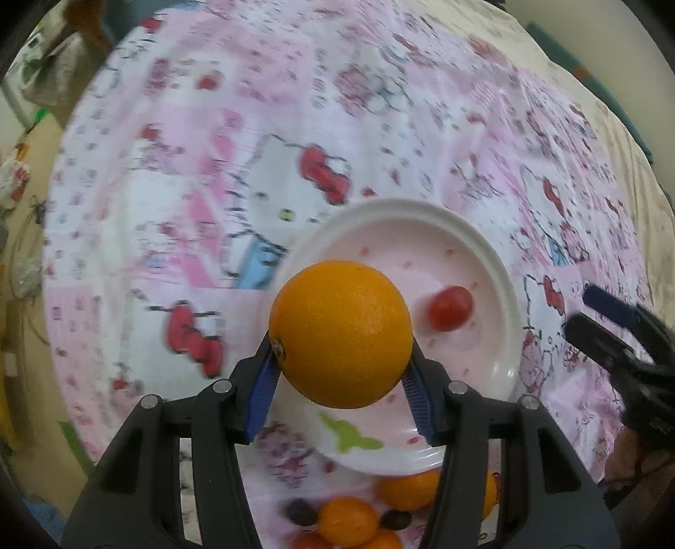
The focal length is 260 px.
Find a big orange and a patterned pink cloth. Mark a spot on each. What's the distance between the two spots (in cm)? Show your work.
Big orange: at (341, 330), depth ≈ 8.1 cm
Patterned pink cloth: at (233, 123), depth ≈ 19.2 cm
Difference in the image plane ≈ 17.9 cm
Depth difference = 19.2 − 8.1 = 11.1 cm
Total distance = √(difference in the image plane² + depth difference²) = √(17.9² + 11.1²) = 21.1 cm
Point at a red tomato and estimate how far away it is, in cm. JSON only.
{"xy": [451, 307], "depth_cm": 17.5}
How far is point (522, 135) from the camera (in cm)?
28.0
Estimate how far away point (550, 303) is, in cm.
20.3
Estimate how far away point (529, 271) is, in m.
0.209
